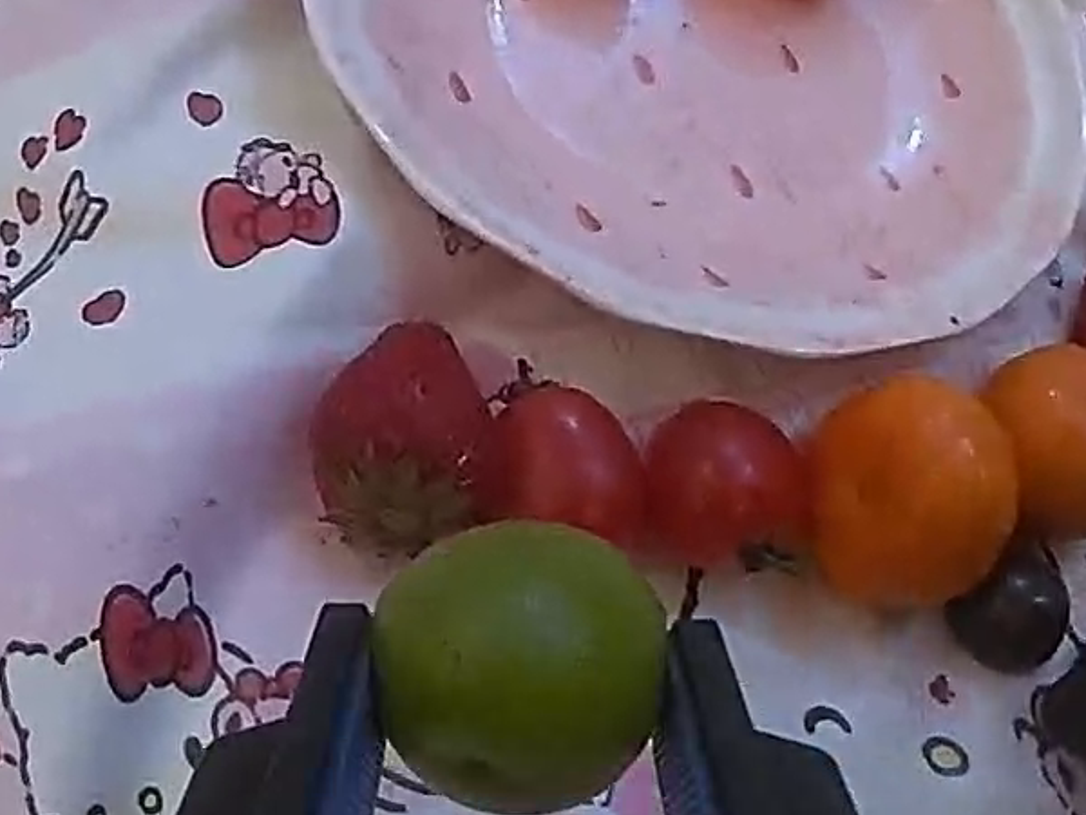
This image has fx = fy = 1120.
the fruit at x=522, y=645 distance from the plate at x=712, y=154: 172 mm.
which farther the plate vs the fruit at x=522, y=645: The plate.
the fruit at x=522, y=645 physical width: 29 mm.
